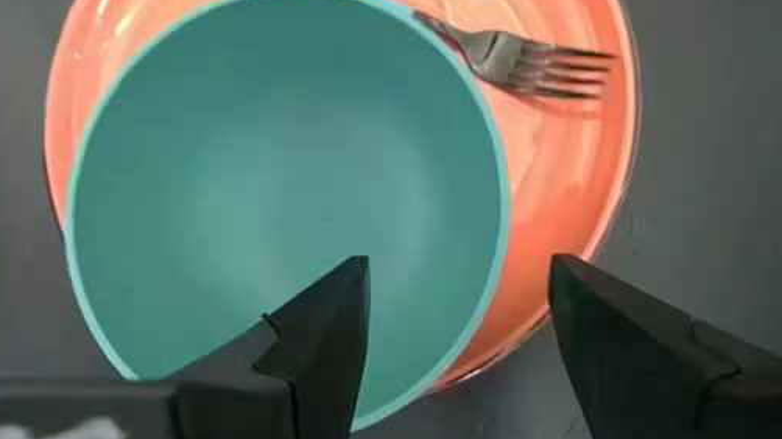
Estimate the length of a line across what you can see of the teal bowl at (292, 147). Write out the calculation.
Actual size ≈ 14.5 cm
Opposite edges: (79, 150), (505, 245)
Apparent size = sqrt((505 - 79)^2 + (245 - 150)^2) = 436 px
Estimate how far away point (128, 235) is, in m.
0.18
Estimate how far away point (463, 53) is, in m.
0.23
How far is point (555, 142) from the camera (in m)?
0.22
